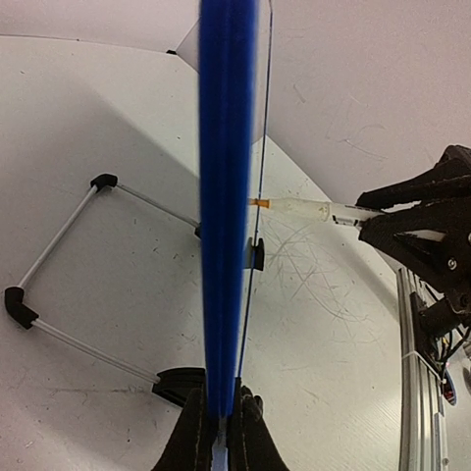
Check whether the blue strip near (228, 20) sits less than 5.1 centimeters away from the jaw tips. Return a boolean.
False
